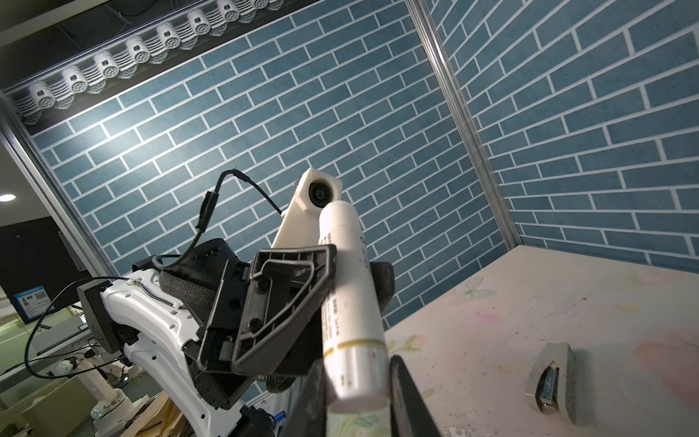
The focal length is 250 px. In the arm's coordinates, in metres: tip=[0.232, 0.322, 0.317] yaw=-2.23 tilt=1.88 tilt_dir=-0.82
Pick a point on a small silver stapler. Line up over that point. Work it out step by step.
Small silver stapler: at (554, 381)
Going straight down, the gripper lands: below the picture
Error right in the picture ≈ 0.169 m
Error up in the picture ≈ 0.217 m
Picture right, in the arm's axes = (cos(yaw), sin(yaw)) = (cos(-2.23), sin(-2.23)) = (-0.612, -0.790)
Picture up, in the arm's axes = (-sin(yaw), cos(yaw)) = (0.790, -0.612)
Move = error right × picture right + error up × picture up = 0.169 × (-0.612, -0.790) + 0.217 × (0.790, -0.612) = (0.068, -0.266) m
Target = tip + move = (0.232, 0.322) + (0.068, -0.266) = (0.300, 0.056) m
Distance to move = √(0.068² + (-0.266)²) = 0.275 m
Lined up to begin with (within 0.02 m)? 0.275 ≥ 0.02, so no
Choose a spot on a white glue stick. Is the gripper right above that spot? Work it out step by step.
White glue stick: at (350, 288)
Going straight down, the gripper lands: below the picture
Error right in the picture ≈ 0.010 m
Error up in the picture ≈ 0.013 m
Picture right, in the arm's axes = (cos(yaw), sin(yaw)) = (cos(-2.23), sin(-2.23)) = (-0.612, -0.790)
Picture up, in the arm's axes = (-sin(yaw), cos(yaw)) = (0.790, -0.612)
Move = error right × picture right + error up × picture up = 0.010 × (-0.612, -0.790) + 0.013 × (0.790, -0.612) = (0.004, -0.016) m
Target = tip + move = (0.232, 0.322) + (0.004, -0.016) = (0.236, 0.306) m
Distance to move = √(0.004² + (-0.016)²) = 0.016 m
Lined up (within 0.02 m)? 0.016 < 0.02, so yes
